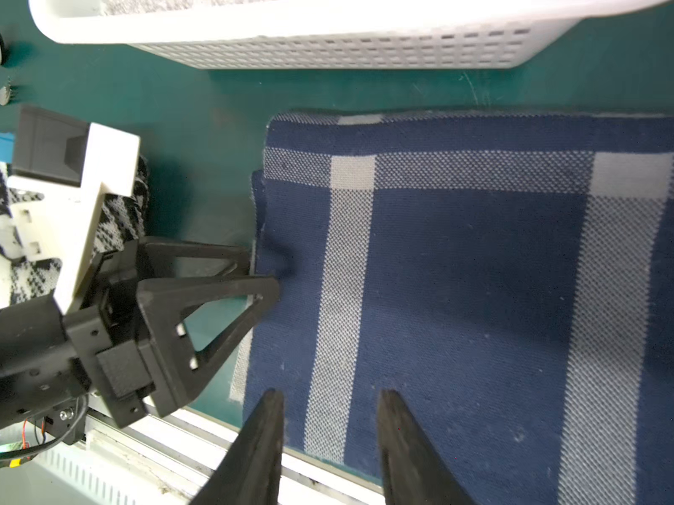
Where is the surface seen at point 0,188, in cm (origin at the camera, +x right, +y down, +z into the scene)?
(-35.2, -6.2, 26.8)

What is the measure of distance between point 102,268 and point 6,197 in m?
0.23

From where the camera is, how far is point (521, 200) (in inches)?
7.03

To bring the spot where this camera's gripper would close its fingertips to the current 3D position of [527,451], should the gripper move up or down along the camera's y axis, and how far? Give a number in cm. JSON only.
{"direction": "down", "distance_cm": 6.1}

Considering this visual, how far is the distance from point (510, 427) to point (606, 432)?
0.05m

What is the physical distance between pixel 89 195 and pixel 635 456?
31.6cm

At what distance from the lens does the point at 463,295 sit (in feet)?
0.62

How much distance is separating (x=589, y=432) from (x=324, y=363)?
0.16 metres

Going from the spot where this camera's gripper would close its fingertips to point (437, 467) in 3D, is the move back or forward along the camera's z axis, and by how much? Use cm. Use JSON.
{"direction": "back", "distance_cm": 3.3}

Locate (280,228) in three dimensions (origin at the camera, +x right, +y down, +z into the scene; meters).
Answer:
(-0.044, -0.018, 0.218)

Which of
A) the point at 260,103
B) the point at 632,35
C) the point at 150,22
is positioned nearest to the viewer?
the point at 150,22

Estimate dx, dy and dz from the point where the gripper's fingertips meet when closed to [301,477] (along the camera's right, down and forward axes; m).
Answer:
(-0.022, 0.117, 0.129)

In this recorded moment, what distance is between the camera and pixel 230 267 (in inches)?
8.03

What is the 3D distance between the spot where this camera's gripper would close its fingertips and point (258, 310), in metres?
0.10

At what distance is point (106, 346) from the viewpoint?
136 millimetres

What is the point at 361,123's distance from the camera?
0.660 ft

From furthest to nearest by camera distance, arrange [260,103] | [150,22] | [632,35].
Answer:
[260,103], [632,35], [150,22]

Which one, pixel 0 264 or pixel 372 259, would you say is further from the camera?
pixel 0 264

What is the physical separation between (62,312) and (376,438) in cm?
20.5

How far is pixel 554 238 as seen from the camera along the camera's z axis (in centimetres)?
17.6

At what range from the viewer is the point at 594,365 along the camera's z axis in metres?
0.17

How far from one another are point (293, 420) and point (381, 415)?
156 mm

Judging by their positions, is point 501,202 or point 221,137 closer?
point 501,202

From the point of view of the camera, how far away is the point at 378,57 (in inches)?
7.23

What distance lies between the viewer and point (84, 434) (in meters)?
0.29

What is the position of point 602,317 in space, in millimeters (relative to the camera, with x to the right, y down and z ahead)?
(148, 34, 172)
